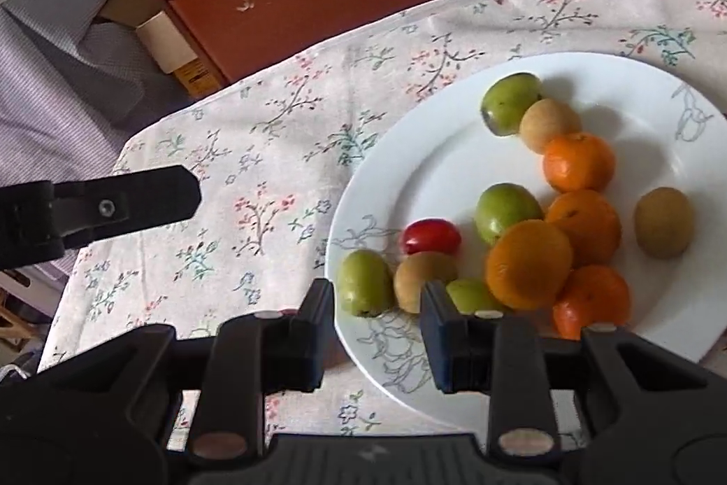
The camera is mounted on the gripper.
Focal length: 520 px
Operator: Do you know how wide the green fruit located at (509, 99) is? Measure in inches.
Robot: 0.9 inches, roughly.
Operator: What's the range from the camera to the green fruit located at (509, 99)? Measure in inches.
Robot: Roughly 10.0 inches.
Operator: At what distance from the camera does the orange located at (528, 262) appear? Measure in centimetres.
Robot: The depth is 17.5 centimetres.
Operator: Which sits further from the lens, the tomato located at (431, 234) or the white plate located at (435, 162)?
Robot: Looks like the white plate.
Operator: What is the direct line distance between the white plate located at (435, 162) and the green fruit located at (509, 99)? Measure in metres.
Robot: Just about 0.054 metres.
